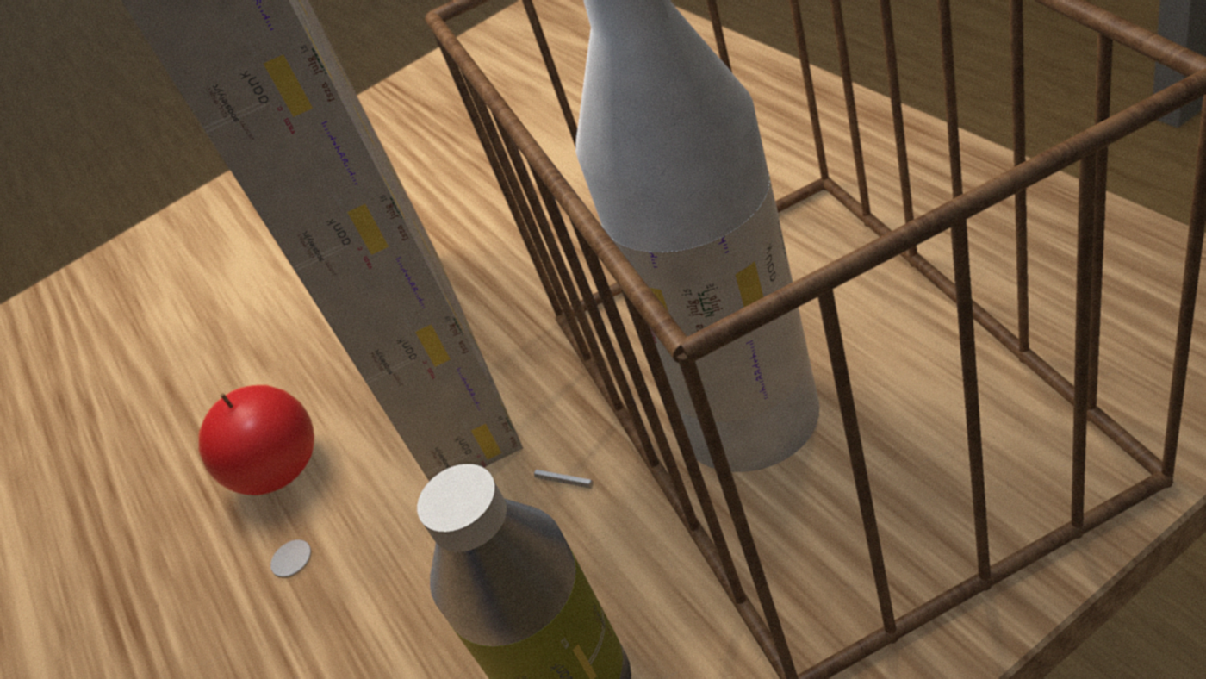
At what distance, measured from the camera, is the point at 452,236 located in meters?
0.764

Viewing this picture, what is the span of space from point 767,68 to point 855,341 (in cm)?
29.5

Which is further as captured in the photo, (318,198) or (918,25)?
(918,25)

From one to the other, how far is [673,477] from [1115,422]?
0.673 feet

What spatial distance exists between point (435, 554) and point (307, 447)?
0.232m

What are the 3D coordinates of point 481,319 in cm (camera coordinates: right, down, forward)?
(-7.7, -1.3, 69.0)

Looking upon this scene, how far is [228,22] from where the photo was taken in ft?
1.352

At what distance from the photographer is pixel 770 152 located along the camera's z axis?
2.387 ft

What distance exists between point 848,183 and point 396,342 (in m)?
0.315

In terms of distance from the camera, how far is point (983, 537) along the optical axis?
1.437 ft

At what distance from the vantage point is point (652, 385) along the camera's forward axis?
0.607 m

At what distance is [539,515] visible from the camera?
1.388ft

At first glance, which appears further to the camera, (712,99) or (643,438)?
(643,438)

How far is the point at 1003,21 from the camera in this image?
6.397 ft

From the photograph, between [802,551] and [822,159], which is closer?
[802,551]

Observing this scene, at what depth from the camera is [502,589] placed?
40.0cm

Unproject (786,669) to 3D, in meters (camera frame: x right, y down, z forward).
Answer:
(0.074, 0.134, 0.440)
